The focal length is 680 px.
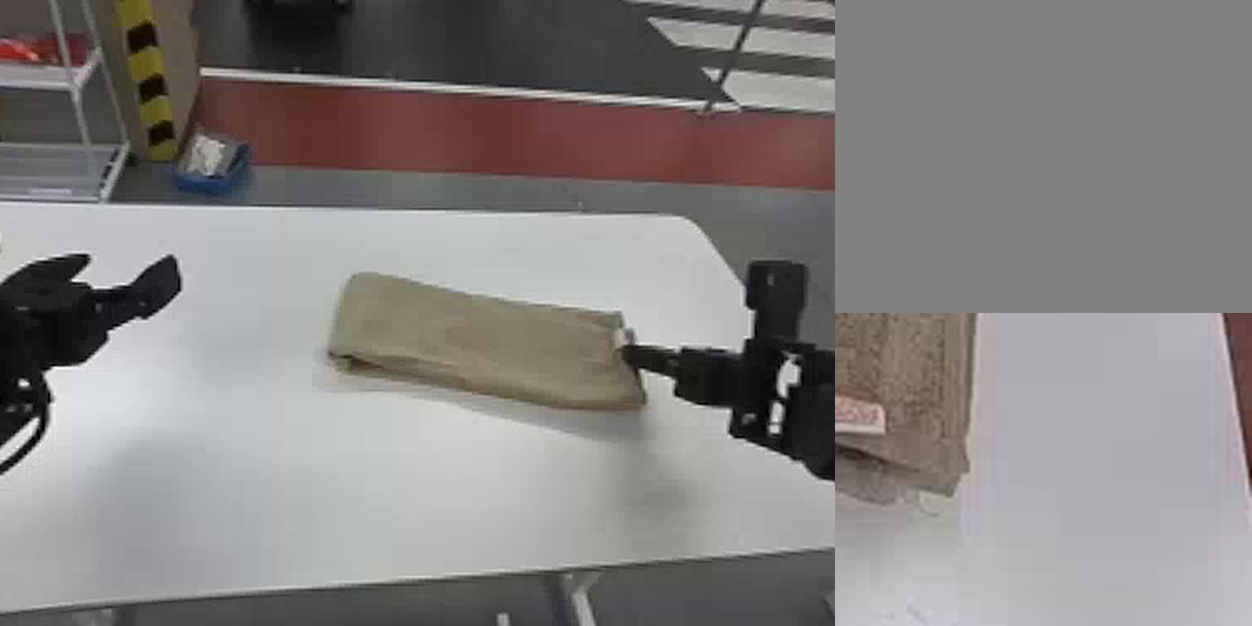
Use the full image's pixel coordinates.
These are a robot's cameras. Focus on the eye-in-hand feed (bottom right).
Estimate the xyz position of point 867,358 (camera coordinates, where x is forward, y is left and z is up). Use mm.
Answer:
(249, 65, 41)

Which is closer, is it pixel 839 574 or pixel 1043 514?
pixel 839 574

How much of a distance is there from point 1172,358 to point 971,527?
0.650 feet

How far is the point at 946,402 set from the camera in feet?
0.891

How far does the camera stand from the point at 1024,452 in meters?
0.316

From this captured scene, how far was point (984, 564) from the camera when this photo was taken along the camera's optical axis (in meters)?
0.288

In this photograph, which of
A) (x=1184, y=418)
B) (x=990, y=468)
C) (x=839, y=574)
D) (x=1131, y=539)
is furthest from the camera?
(x=1184, y=418)

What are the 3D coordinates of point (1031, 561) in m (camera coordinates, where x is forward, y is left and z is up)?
(0.309, 0.006, -0.041)

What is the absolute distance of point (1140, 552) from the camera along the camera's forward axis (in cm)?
36.8

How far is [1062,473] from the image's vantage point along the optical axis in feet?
1.093

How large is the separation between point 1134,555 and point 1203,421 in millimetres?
119

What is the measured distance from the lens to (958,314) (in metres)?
0.281

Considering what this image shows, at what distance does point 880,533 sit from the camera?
254 mm

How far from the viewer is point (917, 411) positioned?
0.858 feet

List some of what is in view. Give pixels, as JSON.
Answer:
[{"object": "small white label", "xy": [846, 414]}]

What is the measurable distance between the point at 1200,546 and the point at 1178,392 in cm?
9.4

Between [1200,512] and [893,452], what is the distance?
22.8 cm

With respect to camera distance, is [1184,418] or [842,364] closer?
[842,364]
